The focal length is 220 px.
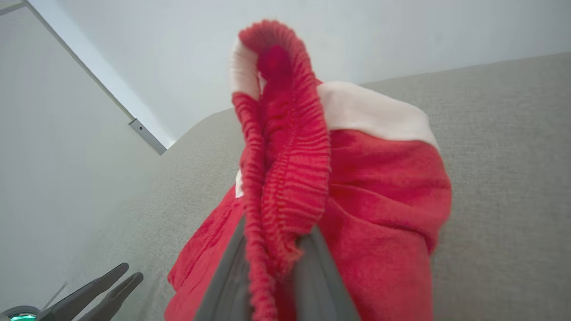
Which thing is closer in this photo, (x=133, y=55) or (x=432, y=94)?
(x=432, y=94)

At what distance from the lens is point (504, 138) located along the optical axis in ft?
0.521

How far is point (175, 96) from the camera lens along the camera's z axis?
0.810 meters

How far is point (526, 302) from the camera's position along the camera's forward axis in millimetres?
97

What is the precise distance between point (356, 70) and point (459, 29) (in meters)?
0.188

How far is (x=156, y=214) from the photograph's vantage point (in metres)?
0.340

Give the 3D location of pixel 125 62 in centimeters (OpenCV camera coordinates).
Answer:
(-60.9, -43.8, 80.5)

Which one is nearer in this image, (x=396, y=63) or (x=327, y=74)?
(x=396, y=63)

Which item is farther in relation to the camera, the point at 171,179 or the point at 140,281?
the point at 171,179

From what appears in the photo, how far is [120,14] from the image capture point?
2.111ft

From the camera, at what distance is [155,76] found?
78.1 centimetres

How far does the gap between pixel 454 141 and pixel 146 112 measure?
45.23 inches

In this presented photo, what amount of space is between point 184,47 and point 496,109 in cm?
73.9

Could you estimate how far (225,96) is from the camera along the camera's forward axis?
69.8 cm

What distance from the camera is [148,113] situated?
0.988m

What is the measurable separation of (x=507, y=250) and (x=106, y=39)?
1.130 metres

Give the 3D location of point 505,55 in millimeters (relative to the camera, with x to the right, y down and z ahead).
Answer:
(370, -207, 347)
